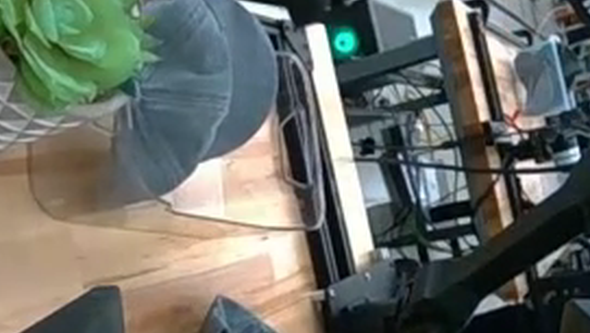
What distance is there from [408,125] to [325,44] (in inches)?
57.05

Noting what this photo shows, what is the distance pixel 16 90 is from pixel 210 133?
0.643 ft

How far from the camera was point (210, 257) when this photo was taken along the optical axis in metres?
0.681

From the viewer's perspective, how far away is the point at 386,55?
84.36 inches

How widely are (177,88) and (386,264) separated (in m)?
0.466

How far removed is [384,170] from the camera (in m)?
2.520

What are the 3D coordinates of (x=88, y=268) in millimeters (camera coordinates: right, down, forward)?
(-159, 80, 546)

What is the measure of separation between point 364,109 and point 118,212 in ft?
5.979

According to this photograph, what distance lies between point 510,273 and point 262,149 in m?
0.306

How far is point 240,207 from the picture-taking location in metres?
0.746

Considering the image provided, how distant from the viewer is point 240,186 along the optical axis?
75.5 cm

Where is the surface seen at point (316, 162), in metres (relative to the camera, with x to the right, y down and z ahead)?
(0.028, -0.004, 0.891)

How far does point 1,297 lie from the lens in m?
0.473

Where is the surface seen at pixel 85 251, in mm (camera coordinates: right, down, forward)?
(-161, 66, 547)

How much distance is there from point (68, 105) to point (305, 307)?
0.498 metres

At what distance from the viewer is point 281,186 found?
0.830 meters

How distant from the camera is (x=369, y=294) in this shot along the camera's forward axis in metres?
0.859

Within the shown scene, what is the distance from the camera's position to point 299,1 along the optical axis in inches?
21.03
